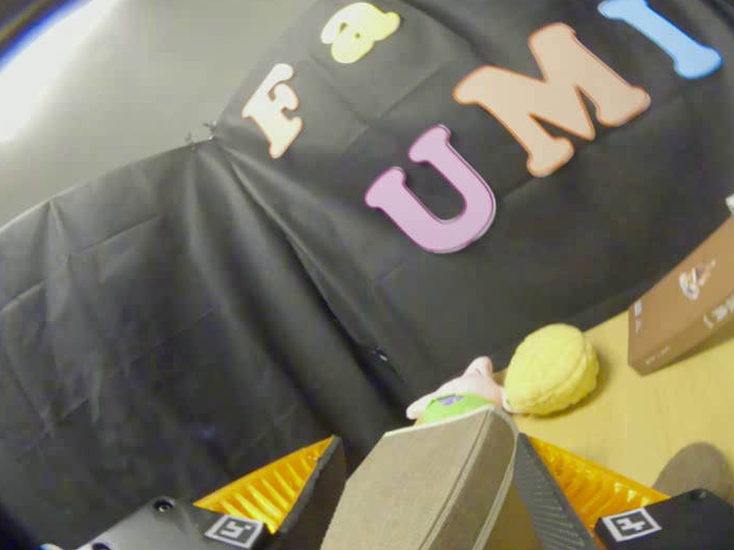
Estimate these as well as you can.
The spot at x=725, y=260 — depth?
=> The spot at x=725, y=260 sits 29.5 cm from the camera.
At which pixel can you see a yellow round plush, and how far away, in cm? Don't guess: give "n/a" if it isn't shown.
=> x=552, y=369, 44.8 cm
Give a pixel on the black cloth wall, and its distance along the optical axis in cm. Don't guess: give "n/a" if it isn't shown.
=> x=174, y=318, 86.7 cm
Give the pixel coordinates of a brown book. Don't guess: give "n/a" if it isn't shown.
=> x=698, y=296
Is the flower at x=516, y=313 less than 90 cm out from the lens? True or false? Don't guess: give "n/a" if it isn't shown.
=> n/a
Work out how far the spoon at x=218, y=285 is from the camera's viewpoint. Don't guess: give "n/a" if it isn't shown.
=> n/a
